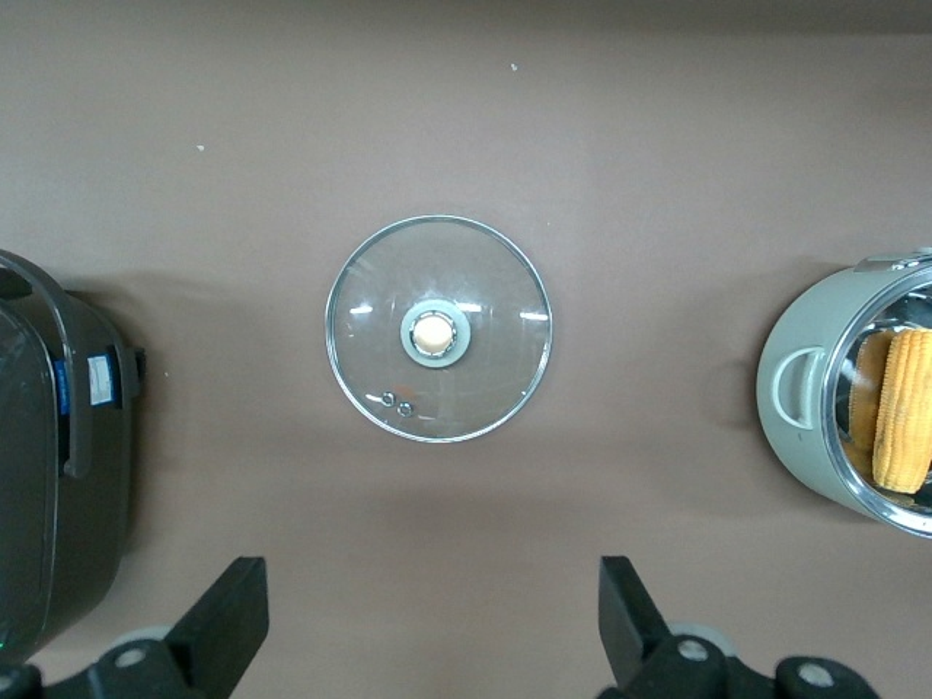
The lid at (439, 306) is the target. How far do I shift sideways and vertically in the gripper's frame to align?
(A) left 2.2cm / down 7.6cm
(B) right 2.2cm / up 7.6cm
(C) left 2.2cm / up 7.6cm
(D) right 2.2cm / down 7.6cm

(C)

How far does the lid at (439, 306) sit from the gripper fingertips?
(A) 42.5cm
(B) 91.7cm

(A)

